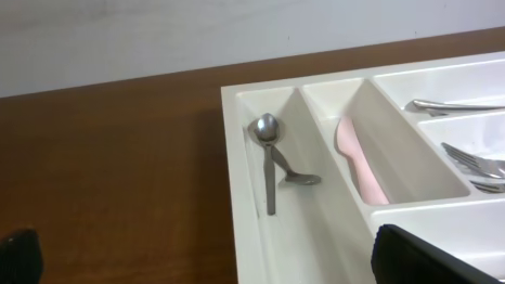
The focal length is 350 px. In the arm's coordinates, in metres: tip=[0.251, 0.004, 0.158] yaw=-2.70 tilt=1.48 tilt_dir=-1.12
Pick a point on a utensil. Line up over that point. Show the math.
Utensil: pixel (495, 168)
Where the gripper would land: below the picture
Error right in the picture ≈ 0.252 m
Error up in the picture ≈ 0.197 m
Picture right, in the arm's axes = (cos(yaw), sin(yaw)) = (cos(-2.70), sin(-2.70)) = (-0.904, -0.427)
Picture up, in the arm's axes = (-sin(yaw), cos(yaw)) = (0.427, -0.904)
Move = error right * picture right + error up * picture up = 0.252 * (-0.904, -0.427) + 0.197 * (0.427, -0.904) = (-0.144, -0.286) m
New position = tip + move = (0.251, 0.004) + (-0.144, -0.286) = (0.107, -0.282) m
Distance to move = sqrt((-0.144)^2 + (-0.286)^2) = 0.320 m
Already lined up (within 0.02 m)? 0.320 >= 0.02, so no
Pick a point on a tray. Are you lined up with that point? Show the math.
Tray: pixel (302, 246)
Where the gripper would land: below the picture
Error right in the picture ≈ 0.056 m
Error up in the picture ≈ 0.132 m
Picture right, in the arm's axes = (cos(yaw), sin(yaw)) = (cos(-2.70), sin(-2.70)) = (-0.904, -0.427)
Picture up, in the arm's axes = (-sin(yaw), cos(yaw)) = (0.427, -0.904)
Move = error right * picture right + error up * picture up = 0.056 * (-0.904, -0.427) + 0.132 * (0.427, -0.904) = (0.006, -0.143) m
New position = tip + move = (0.251, 0.004) + (0.006, -0.143) = (0.257, -0.139) m
Distance to move = sqrt(0.006^2 + (-0.143)^2) = 0.143 m
Lined up (within 0.02 m)? 0.143 >= 0.02, so no
